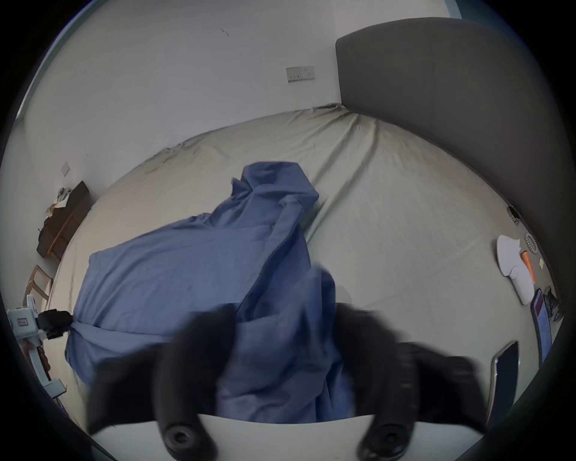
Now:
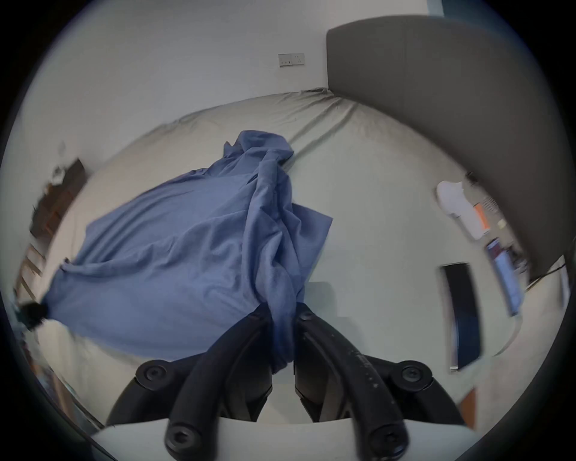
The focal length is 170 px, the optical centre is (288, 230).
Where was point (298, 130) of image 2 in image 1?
[321, 163]
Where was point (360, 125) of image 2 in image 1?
[392, 152]
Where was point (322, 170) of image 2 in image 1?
[366, 234]
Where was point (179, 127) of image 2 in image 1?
[181, 153]
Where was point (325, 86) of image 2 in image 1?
[338, 102]
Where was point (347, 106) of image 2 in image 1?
[369, 126]
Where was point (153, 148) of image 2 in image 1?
[152, 178]
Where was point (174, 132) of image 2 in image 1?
[176, 159]
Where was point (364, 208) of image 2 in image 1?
[424, 299]
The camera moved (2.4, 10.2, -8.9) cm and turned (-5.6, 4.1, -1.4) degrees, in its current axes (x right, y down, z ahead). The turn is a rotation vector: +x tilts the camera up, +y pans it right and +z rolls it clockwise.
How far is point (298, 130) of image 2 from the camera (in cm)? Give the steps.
Match in image 1: (321, 163)
Lens distortion: too large to triangulate
Depth ≈ 43.8 cm
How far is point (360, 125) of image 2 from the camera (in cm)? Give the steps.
Match in image 1: (392, 152)
Lens distortion: too large to triangulate
Depth ≈ 46.2 cm
